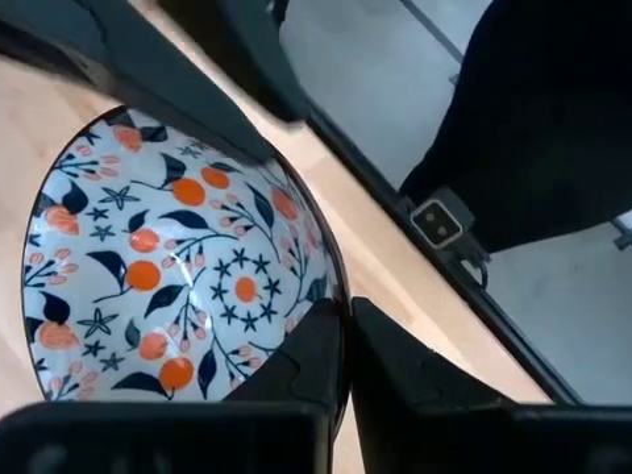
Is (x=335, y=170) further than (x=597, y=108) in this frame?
No

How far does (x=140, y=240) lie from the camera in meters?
0.154

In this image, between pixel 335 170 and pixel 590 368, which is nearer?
pixel 335 170

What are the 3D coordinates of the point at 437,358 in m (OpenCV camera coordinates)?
(0.020, 0.020, 0.072)

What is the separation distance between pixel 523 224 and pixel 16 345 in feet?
2.378

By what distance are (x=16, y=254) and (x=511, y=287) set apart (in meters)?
1.591

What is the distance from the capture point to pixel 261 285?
0.480 feet

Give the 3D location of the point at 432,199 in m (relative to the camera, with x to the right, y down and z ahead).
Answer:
(0.116, -0.037, 0.430)

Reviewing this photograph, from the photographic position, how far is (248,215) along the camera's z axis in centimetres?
14.8

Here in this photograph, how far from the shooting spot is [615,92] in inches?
22.30

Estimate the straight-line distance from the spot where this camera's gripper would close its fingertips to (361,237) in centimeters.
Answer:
33.4

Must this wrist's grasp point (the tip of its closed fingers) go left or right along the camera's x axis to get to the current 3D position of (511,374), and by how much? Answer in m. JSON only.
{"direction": "right", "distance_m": 0.193}

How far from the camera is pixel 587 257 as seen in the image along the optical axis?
1.808 m

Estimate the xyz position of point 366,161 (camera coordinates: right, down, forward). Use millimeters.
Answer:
(56, -84, 475)

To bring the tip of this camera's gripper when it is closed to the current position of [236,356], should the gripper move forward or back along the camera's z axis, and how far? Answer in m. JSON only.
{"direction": "forward", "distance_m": 0.035}

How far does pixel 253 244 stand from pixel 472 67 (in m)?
0.747

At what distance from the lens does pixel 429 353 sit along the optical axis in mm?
73

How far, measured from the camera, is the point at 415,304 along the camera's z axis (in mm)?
430

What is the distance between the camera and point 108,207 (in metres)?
0.151

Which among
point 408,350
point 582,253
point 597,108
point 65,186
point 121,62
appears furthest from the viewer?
point 582,253

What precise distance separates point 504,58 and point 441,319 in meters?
0.479

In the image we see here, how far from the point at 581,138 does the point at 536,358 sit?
13.59 inches

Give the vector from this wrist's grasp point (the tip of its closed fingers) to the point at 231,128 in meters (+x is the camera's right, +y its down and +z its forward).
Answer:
(-0.030, -0.049, 0.004)

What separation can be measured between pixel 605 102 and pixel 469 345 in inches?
15.77

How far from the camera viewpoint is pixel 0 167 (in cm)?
34.0

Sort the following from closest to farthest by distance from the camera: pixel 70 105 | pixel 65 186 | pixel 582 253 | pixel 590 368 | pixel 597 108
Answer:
pixel 65 186 → pixel 70 105 → pixel 597 108 → pixel 590 368 → pixel 582 253
